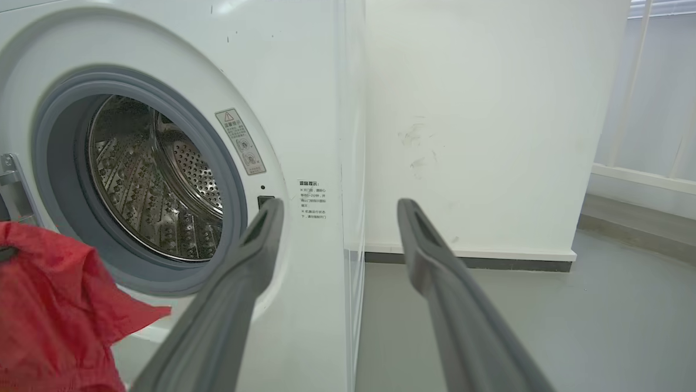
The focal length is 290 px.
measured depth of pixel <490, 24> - 77.0 centimeters
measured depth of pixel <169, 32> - 28.9 centimeters
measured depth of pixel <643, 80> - 114.0 centimeters
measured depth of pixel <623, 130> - 123.5 centimeters
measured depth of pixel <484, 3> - 75.3 centimeters
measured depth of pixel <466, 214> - 96.5 centimeters
